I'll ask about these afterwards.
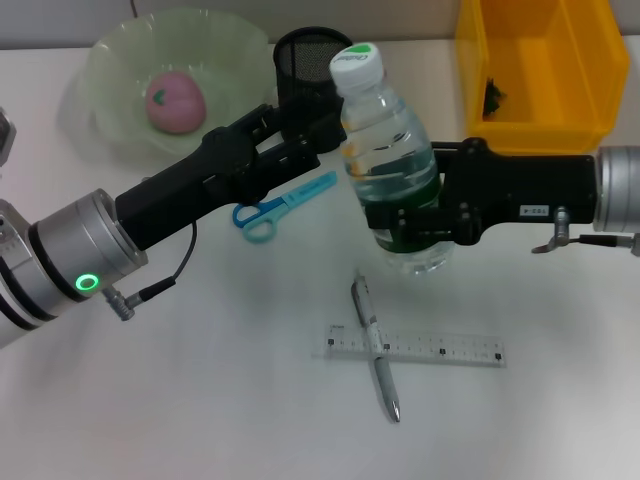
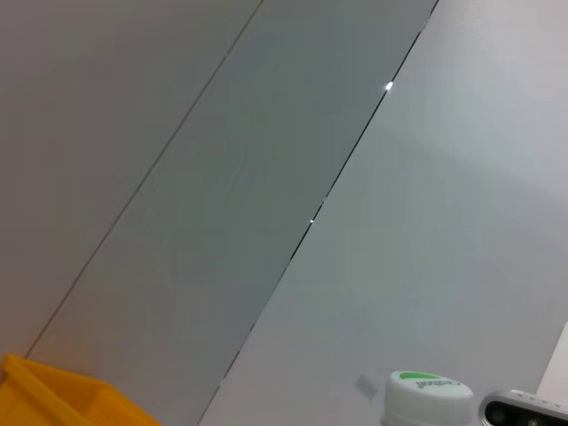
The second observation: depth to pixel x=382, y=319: 0.810 m
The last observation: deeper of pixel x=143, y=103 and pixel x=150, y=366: pixel x=150, y=366
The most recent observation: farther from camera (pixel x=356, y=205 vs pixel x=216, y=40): pixel x=356, y=205
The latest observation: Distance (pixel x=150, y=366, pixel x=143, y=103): 0.332 m
